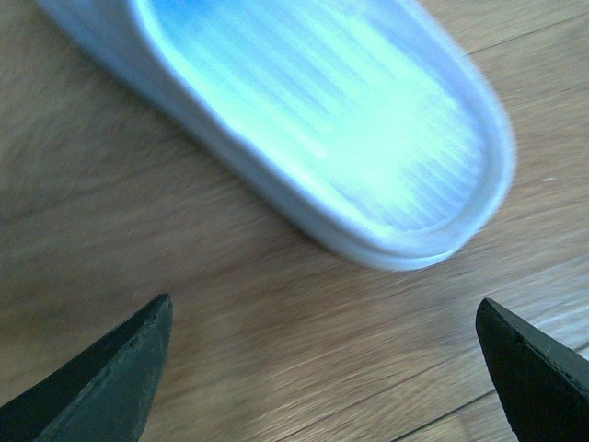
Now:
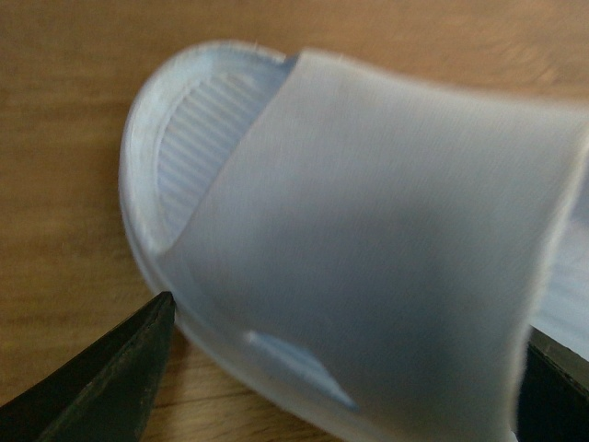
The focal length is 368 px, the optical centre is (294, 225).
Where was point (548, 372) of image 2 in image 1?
on the gripper
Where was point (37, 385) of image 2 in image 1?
on the gripper
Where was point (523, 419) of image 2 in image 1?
on the gripper
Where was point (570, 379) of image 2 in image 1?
on the gripper
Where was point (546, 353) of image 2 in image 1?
on the gripper
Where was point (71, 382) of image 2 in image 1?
on the gripper
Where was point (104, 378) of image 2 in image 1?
on the gripper
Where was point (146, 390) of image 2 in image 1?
on the gripper
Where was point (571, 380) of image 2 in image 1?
on the gripper
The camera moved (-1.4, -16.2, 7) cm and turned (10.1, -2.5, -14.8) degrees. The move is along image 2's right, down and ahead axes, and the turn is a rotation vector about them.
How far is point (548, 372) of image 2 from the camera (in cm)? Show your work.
In image 1: it moves with the camera, so can't triangulate
Depth by eye ≈ 7.5 cm
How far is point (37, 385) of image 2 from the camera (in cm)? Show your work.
In image 1: it moves with the camera, so can't triangulate
Depth by eye ≈ 6.5 cm
